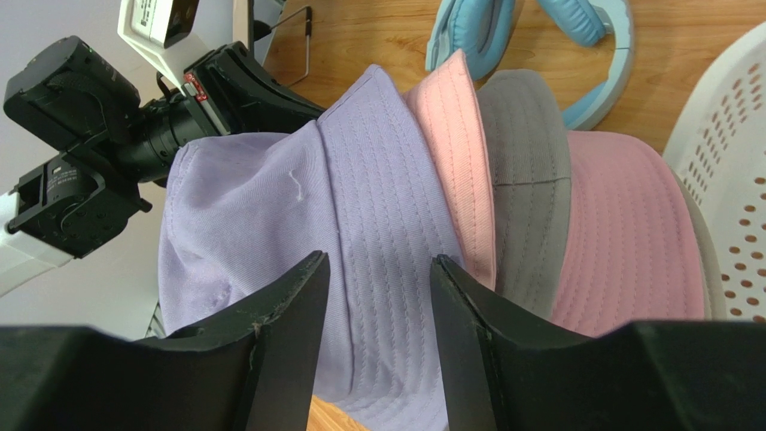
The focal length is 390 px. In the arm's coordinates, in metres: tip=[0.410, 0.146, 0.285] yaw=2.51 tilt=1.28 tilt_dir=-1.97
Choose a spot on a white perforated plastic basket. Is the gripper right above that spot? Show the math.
White perforated plastic basket: pixel (714, 154)
Where the gripper would land: (386, 261)
Gap right in the image ≈ 0.127 m
Gap up in the image ≈ 0.083 m
Image right, in the arm's axes = (cos(yaw), sin(yaw)) = (cos(2.51), sin(2.51)) = (-0.807, 0.590)
Image up, in the arm's axes = (-sin(yaw), cos(yaw)) = (-0.590, -0.807)
Move = gap right · image right + gap up · image up = 0.127 · (-0.807, 0.590) + 0.083 · (-0.590, -0.807) = (-0.151, 0.008) m
Goal = tip + move = (0.410, 0.146) + (-0.151, 0.008) = (0.259, 0.154) m
Distance to move = √((-0.151)² + 0.008²) = 0.151 m
Lined up (within 0.02 m)? 0.151 ≥ 0.02, so no
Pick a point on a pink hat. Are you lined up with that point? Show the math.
Pink hat: pixel (443, 102)
Where the gripper would land: (386, 261)
Gap right in the image ≈ 0.027 m
Gap up in the image ≈ 0.064 m
Image right, in the arm's axes = (cos(yaw), sin(yaw)) = (cos(2.51), sin(2.51)) = (-0.807, 0.590)
Image up, in the arm's axes = (-sin(yaw), cos(yaw)) = (-0.590, -0.807)
Move = gap right · image right + gap up · image up = 0.027 · (-0.807, 0.590) + 0.064 · (-0.590, -0.807) = (-0.060, -0.036) m
Goal = tip + move = (0.410, 0.146) + (-0.060, -0.036) = (0.350, 0.110) m
Distance to move = √((-0.060)² + (-0.036)²) = 0.070 m
Lined up (within 0.02 m)? 0.070 ≥ 0.02, so no
